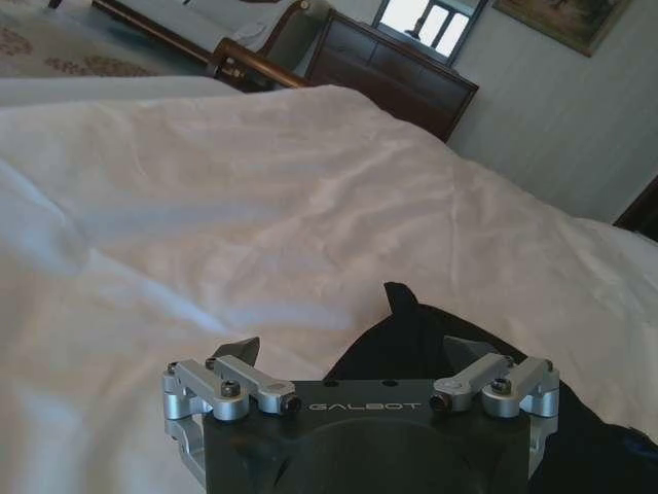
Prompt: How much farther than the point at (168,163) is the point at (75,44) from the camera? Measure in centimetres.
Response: 203.5 cm

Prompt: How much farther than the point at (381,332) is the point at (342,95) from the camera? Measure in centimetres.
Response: 100.6 cm

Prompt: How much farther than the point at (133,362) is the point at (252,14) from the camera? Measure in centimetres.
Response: 290.7 cm

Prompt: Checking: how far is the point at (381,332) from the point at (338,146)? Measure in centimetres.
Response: 53.8 cm

